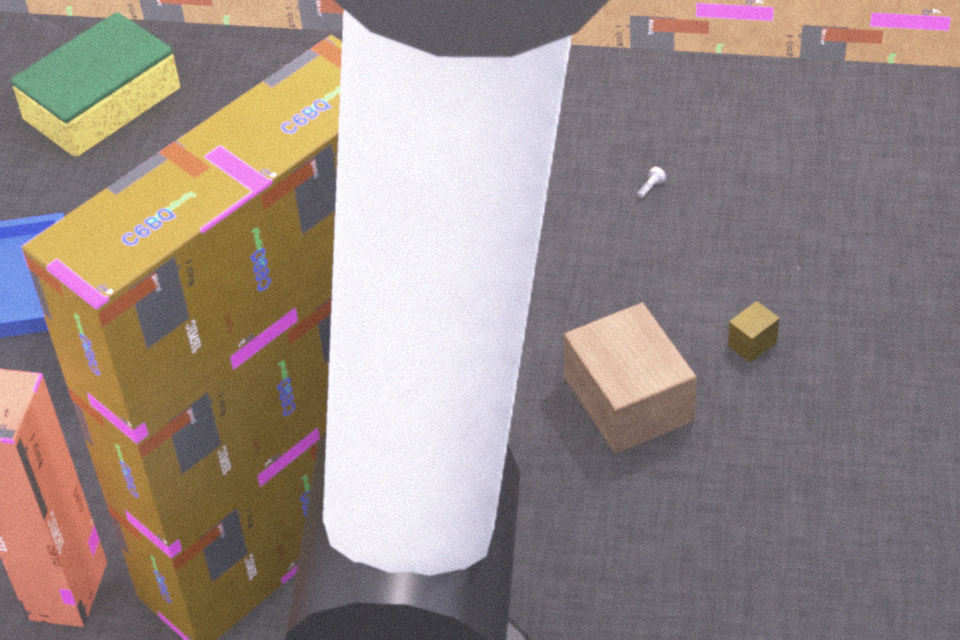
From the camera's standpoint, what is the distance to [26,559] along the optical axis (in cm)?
109.6

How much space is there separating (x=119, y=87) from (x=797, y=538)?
58.9 centimetres

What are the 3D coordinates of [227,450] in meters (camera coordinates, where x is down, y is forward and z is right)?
(0.070, 1.039, -0.135)

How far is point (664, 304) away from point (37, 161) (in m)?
0.469

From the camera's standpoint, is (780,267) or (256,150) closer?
(256,150)

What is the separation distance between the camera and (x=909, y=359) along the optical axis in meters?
1.244

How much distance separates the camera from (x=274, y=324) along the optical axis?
3.316 feet

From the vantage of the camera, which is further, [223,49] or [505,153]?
[223,49]

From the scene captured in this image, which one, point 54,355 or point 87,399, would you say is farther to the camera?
point 54,355

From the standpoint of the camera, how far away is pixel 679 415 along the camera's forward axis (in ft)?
3.962

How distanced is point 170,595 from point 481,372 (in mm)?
375

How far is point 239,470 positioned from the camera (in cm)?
105.7

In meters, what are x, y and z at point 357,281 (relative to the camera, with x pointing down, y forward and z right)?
(-0.015, 0.766, -0.048)

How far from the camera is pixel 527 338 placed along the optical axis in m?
1.272

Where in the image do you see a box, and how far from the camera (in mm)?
(207, 343), 976 mm

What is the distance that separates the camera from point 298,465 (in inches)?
43.28

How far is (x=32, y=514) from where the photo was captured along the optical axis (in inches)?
41.68

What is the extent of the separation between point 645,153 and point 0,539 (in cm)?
54.0

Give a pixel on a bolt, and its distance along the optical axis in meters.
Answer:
[654,178], 1.351 meters
